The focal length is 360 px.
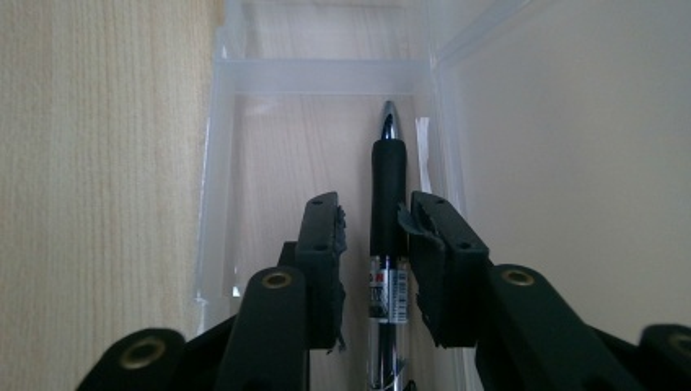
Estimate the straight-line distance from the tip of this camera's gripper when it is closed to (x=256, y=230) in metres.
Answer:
0.039

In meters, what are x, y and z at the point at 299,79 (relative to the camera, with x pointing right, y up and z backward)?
(-0.017, 0.044, -0.133)

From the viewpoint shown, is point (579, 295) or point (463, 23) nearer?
point (579, 295)

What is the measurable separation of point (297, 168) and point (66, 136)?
0.082 metres

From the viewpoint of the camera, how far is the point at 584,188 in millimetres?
128

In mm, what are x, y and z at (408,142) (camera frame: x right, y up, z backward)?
(23, 19, -129)

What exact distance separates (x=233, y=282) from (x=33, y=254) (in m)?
0.065

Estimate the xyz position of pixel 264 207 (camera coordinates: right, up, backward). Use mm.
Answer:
(-27, -4, -120)

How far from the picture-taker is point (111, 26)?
0.135m

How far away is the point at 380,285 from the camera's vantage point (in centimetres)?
10.8

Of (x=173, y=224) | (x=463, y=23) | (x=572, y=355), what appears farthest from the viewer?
(x=463, y=23)

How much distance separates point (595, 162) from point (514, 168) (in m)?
0.032

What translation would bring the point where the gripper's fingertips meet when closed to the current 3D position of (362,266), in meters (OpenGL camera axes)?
(-0.003, -0.017, -0.005)

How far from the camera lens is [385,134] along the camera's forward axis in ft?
0.410

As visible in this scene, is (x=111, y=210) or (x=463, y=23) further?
(x=463, y=23)

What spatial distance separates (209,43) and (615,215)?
0.163 m

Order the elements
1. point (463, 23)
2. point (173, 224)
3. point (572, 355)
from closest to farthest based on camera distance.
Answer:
1. point (572, 355)
2. point (173, 224)
3. point (463, 23)

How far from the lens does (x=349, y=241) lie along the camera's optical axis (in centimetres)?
11.9

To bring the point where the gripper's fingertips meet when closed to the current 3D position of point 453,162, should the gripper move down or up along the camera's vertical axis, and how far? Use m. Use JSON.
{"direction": "up", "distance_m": 0.019}

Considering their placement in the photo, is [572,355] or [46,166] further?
[46,166]

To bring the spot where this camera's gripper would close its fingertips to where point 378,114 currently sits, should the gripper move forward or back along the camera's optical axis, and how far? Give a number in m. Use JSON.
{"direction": "forward", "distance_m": 0.019}

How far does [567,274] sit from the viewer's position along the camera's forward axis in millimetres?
120

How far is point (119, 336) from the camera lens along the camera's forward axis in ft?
0.355

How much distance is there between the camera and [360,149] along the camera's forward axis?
0.419 feet

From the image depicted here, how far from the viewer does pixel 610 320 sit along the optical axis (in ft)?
0.382

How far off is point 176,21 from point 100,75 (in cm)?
3.5

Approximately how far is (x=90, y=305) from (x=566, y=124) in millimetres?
177
